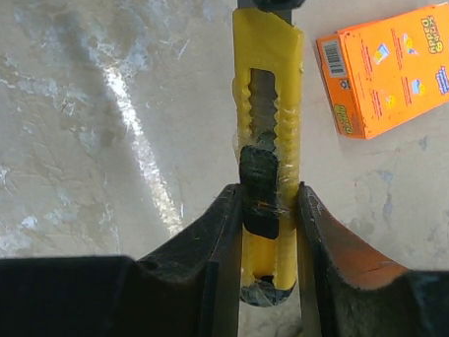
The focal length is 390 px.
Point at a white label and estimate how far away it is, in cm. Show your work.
Pixel: (332, 52)
Endpoints: (329, 40), (338, 76)
Apparent size = √((338 − 329)² + (76 − 40)²) = 37 px
Real size ≈ 3.5 cm
Distance = focal length × real size / apparent size = 390 × 3.5 / 37 = 36.9 cm
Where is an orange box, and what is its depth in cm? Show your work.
Pixel: (391, 69)
Endpoints: (381, 20), (407, 119)
Apparent size = √((407 − 381)² + (119 − 20)²) = 102 px
Real size ≈ 10.2 cm
Distance = focal length × real size / apparent size = 390 × 10.2 / 102 = 39.0 cm
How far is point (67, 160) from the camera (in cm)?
28.7
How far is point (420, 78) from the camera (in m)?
0.399
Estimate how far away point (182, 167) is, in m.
0.331
